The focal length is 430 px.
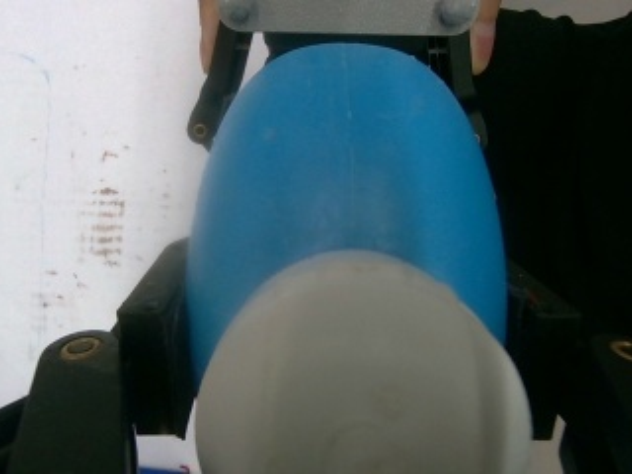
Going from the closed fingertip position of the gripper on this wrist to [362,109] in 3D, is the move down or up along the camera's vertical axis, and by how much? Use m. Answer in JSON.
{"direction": "up", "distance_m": 0.029}

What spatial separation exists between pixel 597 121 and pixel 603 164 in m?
0.04

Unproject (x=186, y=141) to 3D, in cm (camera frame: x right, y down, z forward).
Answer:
(-11.8, -8.7, 37.9)

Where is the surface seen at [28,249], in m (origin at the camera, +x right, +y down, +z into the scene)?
(-0.271, 0.012, 0.381)

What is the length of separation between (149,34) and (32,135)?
142 millimetres

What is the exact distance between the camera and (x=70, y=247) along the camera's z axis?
15.07 inches

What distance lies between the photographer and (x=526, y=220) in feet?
1.53

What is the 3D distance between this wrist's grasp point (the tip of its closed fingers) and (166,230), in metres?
0.31

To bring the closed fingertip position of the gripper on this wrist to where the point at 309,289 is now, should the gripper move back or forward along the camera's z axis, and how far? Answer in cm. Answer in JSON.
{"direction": "back", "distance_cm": 5.3}

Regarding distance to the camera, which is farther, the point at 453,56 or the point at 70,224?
the point at 70,224

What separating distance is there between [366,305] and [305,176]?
2.4 cm

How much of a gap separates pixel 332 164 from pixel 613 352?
5.5 cm

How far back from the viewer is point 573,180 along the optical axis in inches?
16.94

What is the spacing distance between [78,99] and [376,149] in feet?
1.29

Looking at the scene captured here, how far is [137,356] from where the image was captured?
0.07 meters

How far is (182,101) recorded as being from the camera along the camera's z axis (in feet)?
1.24

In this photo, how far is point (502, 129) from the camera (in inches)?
18.20

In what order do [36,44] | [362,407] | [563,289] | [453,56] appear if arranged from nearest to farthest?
[362,407] < [453,56] < [36,44] < [563,289]

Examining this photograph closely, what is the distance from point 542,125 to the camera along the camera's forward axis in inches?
17.69

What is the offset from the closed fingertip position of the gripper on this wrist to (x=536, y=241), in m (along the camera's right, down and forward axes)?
(0.225, -0.001, 0.346)

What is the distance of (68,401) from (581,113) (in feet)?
1.63

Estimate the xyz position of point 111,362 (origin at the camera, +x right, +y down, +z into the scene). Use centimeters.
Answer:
(-3.3, 2.0, 6.7)

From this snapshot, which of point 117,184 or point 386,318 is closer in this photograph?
point 386,318

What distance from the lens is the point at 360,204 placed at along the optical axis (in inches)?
2.70

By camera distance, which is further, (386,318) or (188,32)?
(188,32)

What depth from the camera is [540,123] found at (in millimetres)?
450

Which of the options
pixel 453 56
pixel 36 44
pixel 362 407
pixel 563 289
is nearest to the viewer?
pixel 362 407
